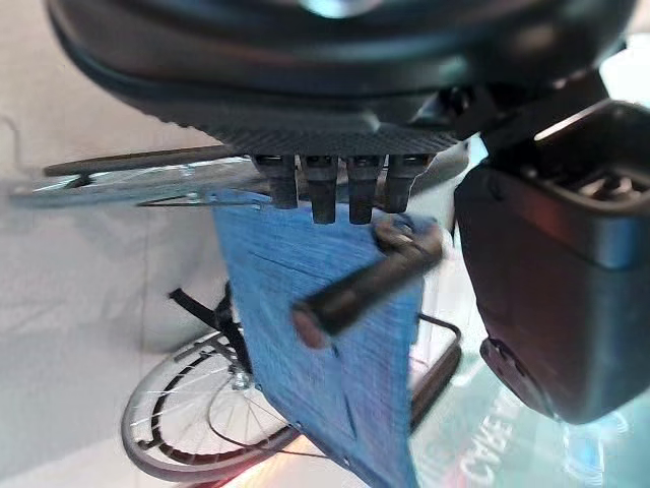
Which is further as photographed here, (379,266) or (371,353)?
(371,353)

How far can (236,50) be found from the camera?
0.05m

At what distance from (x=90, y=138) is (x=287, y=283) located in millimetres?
566

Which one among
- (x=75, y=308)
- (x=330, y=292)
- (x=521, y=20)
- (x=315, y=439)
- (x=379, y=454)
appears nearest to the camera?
(x=521, y=20)

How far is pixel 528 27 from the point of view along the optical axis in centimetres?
4.5

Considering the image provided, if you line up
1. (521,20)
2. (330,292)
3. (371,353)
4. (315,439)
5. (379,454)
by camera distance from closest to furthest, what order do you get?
(521,20)
(330,292)
(371,353)
(379,454)
(315,439)

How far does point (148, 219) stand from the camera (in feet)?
2.47

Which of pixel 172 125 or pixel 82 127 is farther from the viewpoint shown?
pixel 172 125

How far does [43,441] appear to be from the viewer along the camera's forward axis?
2.124ft

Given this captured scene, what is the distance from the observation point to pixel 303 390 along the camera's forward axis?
497mm

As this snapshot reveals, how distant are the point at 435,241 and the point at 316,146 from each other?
17.7cm

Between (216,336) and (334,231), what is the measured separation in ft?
2.28

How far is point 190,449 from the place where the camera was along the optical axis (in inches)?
23.88

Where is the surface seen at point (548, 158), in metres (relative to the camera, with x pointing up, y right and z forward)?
(0.018, 0.039, 0.057)

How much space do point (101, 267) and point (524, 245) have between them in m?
0.85

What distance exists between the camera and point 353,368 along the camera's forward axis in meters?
0.38

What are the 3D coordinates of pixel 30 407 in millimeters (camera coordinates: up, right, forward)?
(-321, -648, 625)

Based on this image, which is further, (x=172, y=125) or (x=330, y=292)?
(x=172, y=125)

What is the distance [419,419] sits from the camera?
1.897 feet

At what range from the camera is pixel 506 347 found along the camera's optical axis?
0.08m

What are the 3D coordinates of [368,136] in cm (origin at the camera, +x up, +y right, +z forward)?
(2.8, 0.7, 7.3)

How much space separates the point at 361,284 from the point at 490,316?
105 mm

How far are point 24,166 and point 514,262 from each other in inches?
31.97
